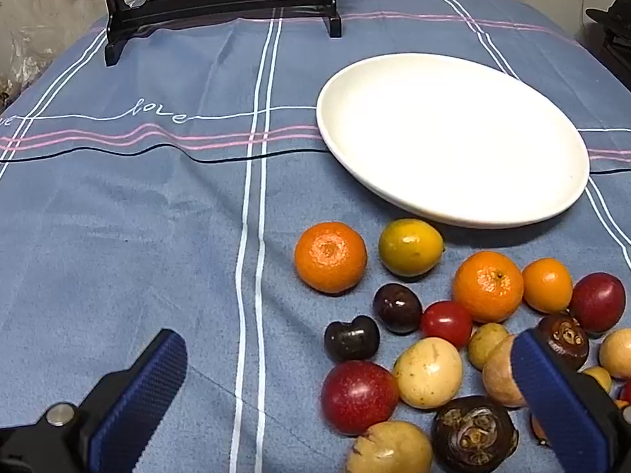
**Does the yellow round fruit at x=410, y=246 measure less than 100 mm from side to side? Return JSON.**
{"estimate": true}

**How far does the yellow round fruit at x=410, y=246 lie from the point of view of this shot (millimeters)? Return JSON.**
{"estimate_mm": 247}

**Depth estimate for the white plate at x=453, y=140, please. (Unit: millimeters) Return JSON.**
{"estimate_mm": 364}

